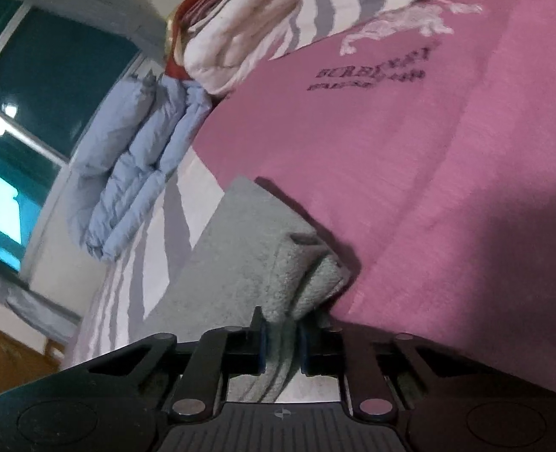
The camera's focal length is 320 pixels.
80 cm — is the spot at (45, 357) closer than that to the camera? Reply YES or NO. NO
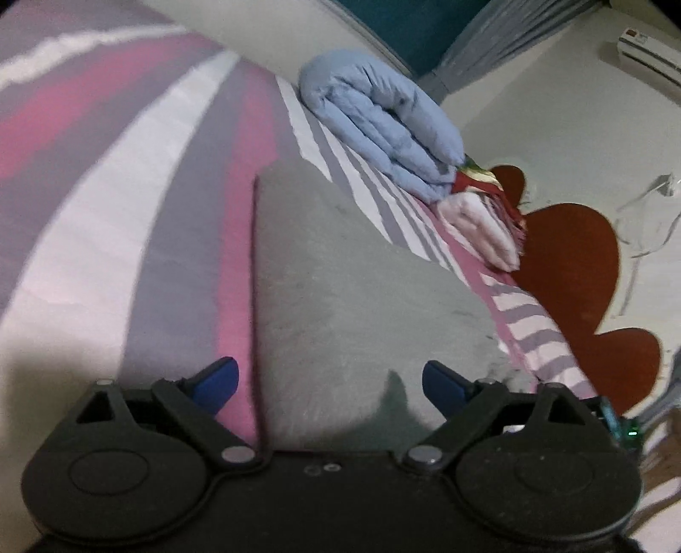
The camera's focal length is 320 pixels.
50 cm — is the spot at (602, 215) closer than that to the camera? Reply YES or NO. NO
